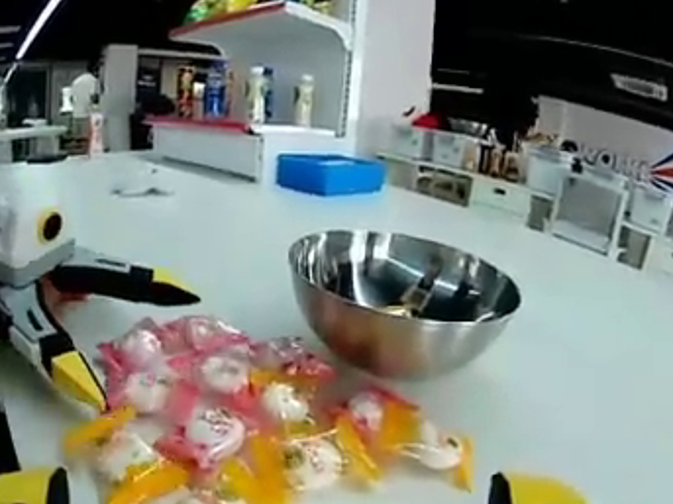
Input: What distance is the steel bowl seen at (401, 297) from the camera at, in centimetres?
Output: The depth is 39.1 centimetres.
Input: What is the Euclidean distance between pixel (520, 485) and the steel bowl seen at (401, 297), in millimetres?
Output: I get 305 millimetres.
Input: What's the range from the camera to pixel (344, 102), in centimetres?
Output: Roughly 129.2 centimetres from the viewpoint.
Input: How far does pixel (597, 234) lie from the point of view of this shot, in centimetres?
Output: 201.6 centimetres or so.
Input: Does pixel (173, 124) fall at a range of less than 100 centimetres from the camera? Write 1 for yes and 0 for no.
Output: 0
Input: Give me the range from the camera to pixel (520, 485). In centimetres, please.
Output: About 8.7 centimetres from the camera.
